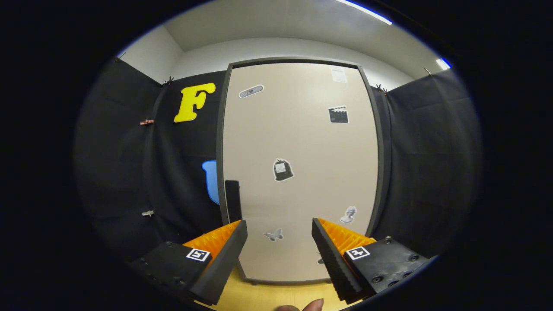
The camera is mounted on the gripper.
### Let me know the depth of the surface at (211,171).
approx. 0.736 meters

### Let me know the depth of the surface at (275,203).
approx. 0.281 meters

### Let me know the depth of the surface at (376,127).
approx. 0.257 meters

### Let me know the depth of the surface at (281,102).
approx. 0.274 meters

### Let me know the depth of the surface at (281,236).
approx. 0.283 meters

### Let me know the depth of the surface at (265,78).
approx. 0.274 meters

